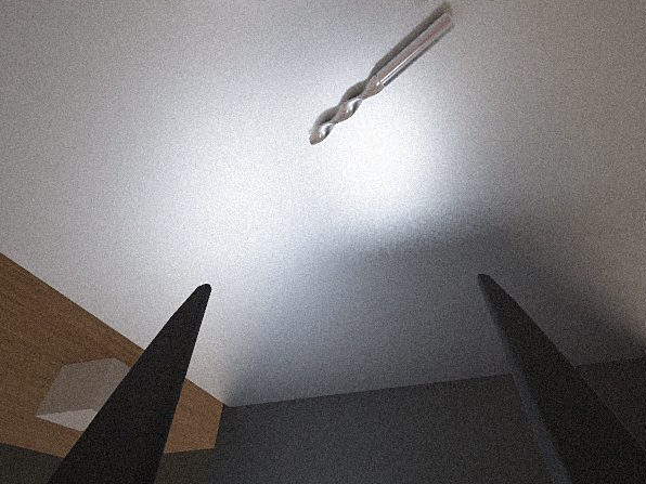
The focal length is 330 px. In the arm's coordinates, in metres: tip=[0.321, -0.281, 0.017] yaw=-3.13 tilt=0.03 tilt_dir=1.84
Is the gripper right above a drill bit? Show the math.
Drill bit: pixel (388, 74)
Spot straight below the gripper: (337, 138)
Gap right in the picture ~ 0.026 m
Gap up in the picture ~ 0.039 m
Picture right, in the arm's axes = (cos(yaw), sin(yaw)) = (cos(-3.13), sin(-3.13)) = (-1.000, -0.012)
Picture up, in the arm's axes = (-sin(yaw), cos(yaw)) = (0.012, -1.000)
Move = gap right * picture right + gap up * picture up = 0.026 * (-1.000, -0.012) + 0.039 * (0.012, -1.000) = (-0.026, -0.039) m
Goal = tip + move = (0.321, -0.281) + (-0.026, -0.039) = (0.295, -0.320) m
Distance to move = sqrt((-0.026)**2 + (-0.039)**2) = 0.047 m
Lined up (within 0.02 m)? 0.047 >= 0.02, so no
